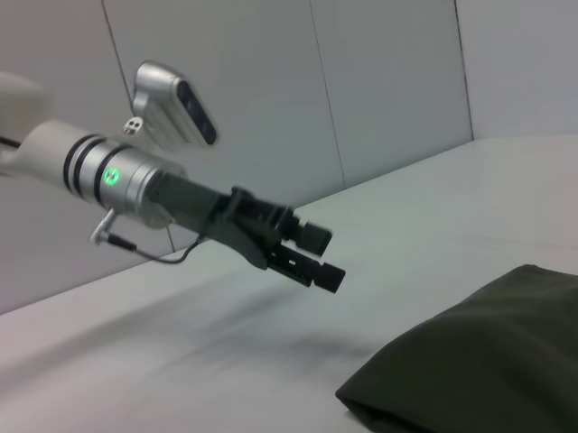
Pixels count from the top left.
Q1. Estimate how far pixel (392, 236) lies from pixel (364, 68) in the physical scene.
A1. 0.508 m

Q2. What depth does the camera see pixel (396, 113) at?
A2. 1.176 m

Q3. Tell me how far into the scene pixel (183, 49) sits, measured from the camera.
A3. 0.892 m

